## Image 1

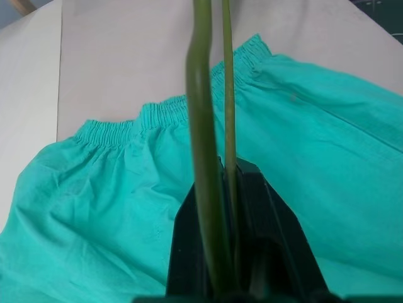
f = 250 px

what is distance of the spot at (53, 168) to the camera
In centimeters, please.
25.7

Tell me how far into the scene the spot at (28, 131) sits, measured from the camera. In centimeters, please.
33.9

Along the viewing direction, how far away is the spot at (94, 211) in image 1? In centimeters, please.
23.2

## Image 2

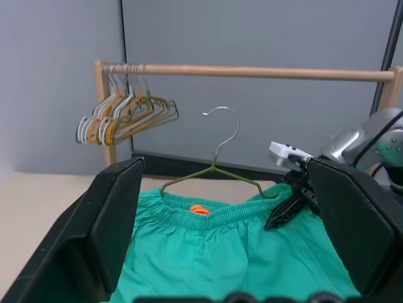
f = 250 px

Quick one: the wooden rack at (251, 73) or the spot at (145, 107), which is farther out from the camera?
spot at (145, 107)

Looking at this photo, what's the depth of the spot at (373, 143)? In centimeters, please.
33.6

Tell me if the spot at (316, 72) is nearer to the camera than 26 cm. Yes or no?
No

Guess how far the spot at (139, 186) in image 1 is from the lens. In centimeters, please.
22.2

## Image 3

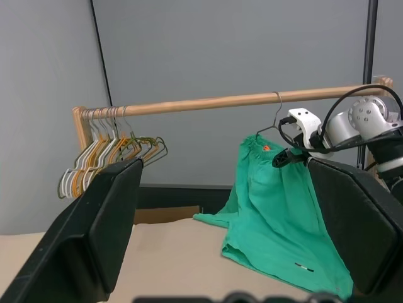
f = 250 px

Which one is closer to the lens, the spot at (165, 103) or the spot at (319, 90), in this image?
spot at (319, 90)

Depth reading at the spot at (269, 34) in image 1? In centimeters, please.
28.0

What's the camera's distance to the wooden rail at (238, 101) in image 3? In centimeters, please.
59.5

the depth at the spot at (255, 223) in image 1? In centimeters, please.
6.3

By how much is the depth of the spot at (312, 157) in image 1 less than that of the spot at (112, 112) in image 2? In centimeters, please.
46.0

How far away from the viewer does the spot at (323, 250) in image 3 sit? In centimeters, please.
49.7

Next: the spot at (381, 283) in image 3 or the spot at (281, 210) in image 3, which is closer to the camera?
spot at (381, 283) in image 3

